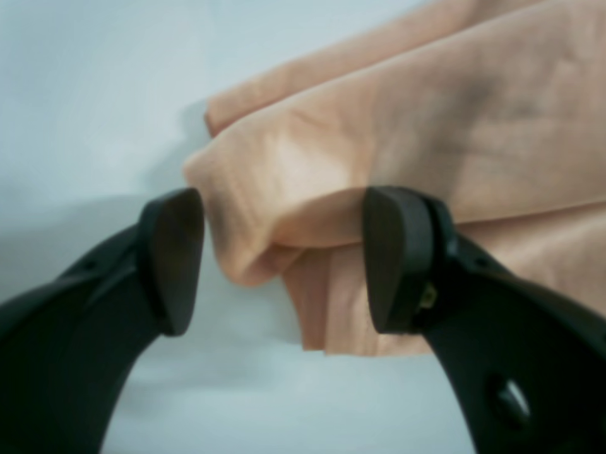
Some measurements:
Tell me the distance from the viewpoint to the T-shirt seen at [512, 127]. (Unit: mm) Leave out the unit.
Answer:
115
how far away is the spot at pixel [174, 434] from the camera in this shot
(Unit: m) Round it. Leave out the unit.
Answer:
0.19
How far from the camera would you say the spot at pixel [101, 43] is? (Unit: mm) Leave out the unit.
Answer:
152
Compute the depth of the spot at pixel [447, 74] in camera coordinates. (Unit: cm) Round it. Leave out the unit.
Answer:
11
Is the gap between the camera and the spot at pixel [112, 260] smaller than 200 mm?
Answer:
Yes.
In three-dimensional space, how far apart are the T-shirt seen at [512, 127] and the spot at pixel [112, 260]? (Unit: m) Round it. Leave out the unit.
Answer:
0.13
